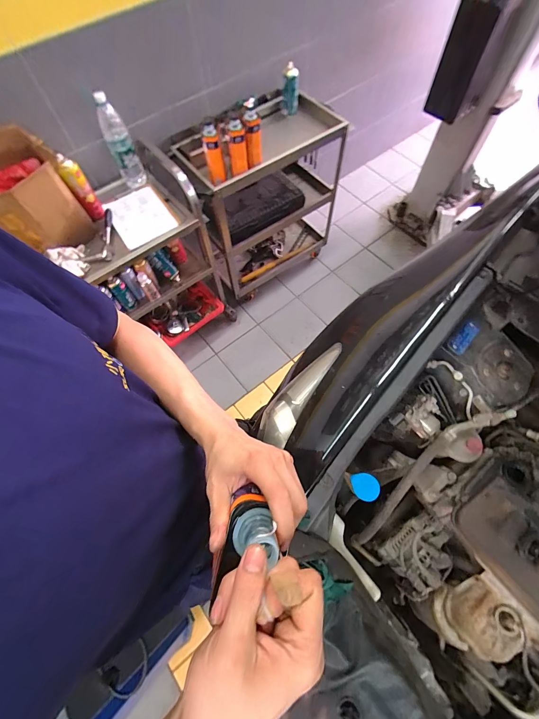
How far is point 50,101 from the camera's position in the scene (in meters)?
1.068

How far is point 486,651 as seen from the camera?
67.0 centimetres

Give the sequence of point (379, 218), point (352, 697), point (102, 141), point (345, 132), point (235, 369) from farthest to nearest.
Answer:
point (379, 218), point (235, 369), point (345, 132), point (102, 141), point (352, 697)

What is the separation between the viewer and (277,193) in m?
1.584

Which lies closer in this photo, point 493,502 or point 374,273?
point 493,502

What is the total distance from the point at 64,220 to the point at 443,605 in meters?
1.602

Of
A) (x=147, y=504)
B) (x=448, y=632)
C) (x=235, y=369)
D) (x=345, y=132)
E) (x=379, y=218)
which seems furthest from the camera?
(x=379, y=218)

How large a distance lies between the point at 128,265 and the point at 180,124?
26.88 inches

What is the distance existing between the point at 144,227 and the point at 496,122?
1944 millimetres

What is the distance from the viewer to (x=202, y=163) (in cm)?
133.0

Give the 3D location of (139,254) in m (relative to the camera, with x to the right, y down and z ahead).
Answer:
(-0.515, -0.414, 1.232)

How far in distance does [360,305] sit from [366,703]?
1059mm

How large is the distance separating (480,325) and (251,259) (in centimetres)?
144.3

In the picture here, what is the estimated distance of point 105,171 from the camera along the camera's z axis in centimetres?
128.2

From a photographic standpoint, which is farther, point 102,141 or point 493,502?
point 102,141

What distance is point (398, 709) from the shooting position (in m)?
0.573

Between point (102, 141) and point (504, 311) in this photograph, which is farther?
point (102, 141)

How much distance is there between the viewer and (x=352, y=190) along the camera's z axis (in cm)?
246.7

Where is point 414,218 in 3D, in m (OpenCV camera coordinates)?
(0.989, -0.960, 2.125)

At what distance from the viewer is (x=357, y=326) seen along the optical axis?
122.9 cm

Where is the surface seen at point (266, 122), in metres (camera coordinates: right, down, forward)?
(-0.013, -1.176, 1.548)

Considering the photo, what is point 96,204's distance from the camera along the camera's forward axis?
124.8cm

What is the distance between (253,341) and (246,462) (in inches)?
61.53
